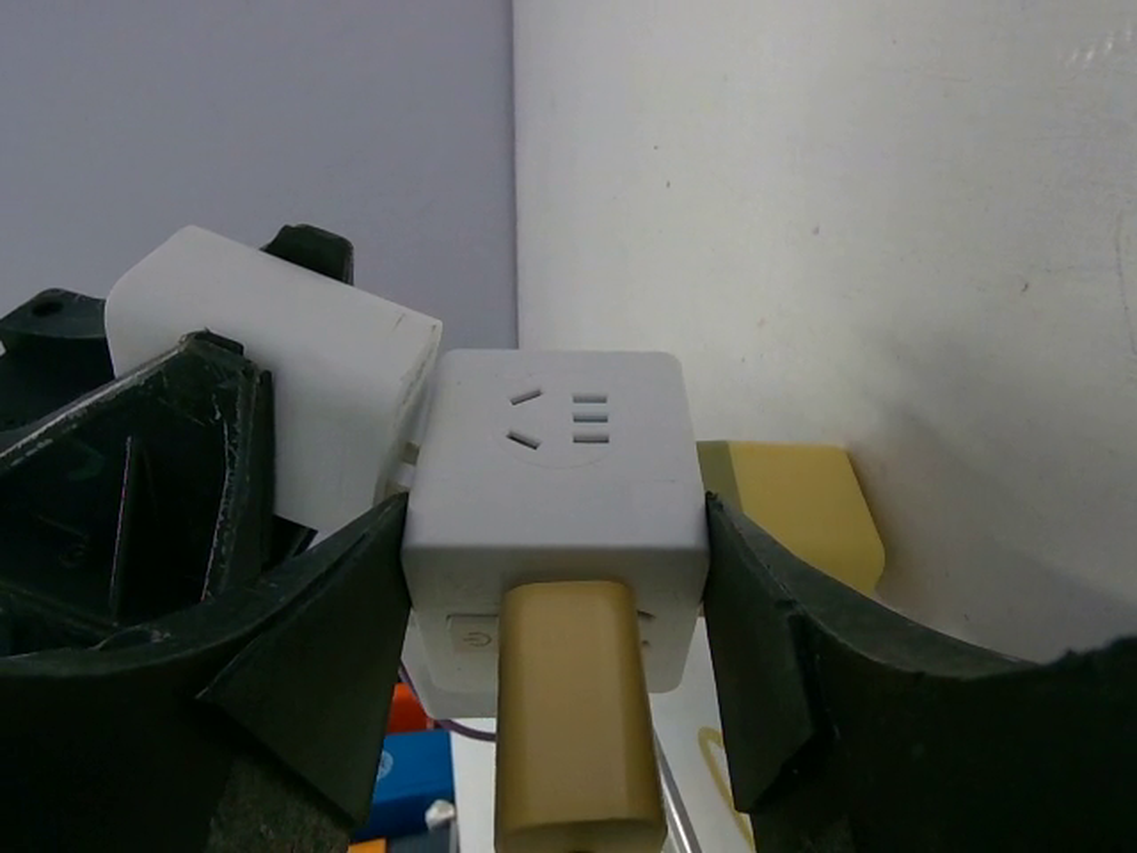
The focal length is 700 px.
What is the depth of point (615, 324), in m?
0.40
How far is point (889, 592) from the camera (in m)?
0.17
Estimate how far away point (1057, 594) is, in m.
0.12
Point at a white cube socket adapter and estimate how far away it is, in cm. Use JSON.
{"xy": [558, 471], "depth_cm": 13.4}
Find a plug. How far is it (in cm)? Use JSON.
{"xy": [555, 537], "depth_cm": 12.3}
